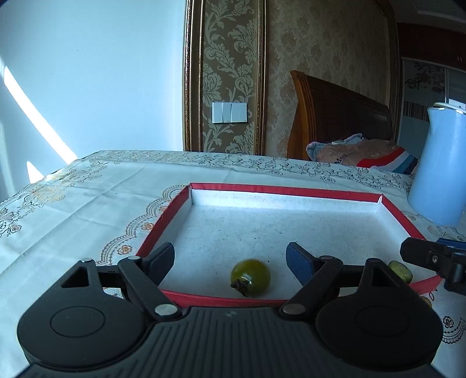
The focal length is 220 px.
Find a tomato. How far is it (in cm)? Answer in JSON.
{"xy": [250, 277], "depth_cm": 16.7}
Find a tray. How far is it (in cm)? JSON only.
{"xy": [291, 190], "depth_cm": 31.1}
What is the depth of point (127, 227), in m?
0.265
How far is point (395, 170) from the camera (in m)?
1.137
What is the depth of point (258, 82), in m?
0.913
